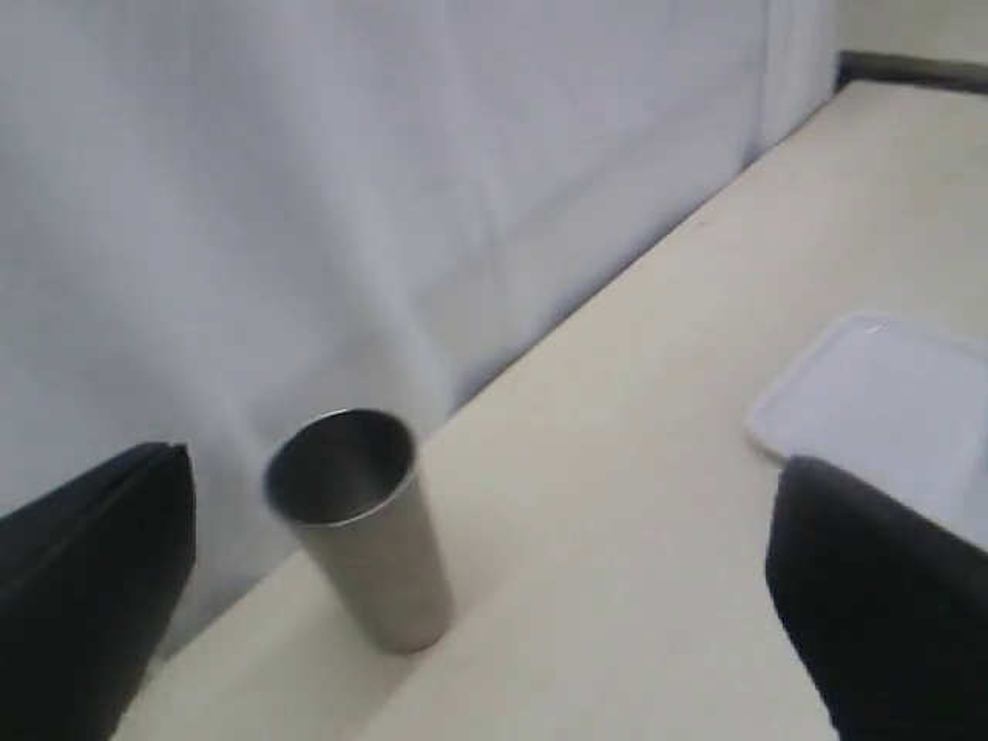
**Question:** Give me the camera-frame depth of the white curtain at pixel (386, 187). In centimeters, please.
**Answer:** 53.1 cm.

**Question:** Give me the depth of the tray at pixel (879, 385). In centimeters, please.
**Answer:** 59.0 cm.

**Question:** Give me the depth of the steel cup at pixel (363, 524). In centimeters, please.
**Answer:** 39.1 cm.

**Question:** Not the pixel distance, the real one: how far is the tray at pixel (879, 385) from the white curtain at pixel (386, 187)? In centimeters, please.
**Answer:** 40.2 cm.

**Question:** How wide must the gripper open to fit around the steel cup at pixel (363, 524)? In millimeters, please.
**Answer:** 69 mm.

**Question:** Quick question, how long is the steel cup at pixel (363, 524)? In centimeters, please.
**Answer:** 15.1 cm.

